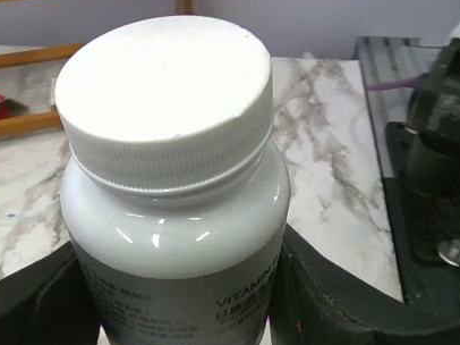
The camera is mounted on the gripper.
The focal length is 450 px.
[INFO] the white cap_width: 3.5cm.
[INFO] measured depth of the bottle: 7.3cm.
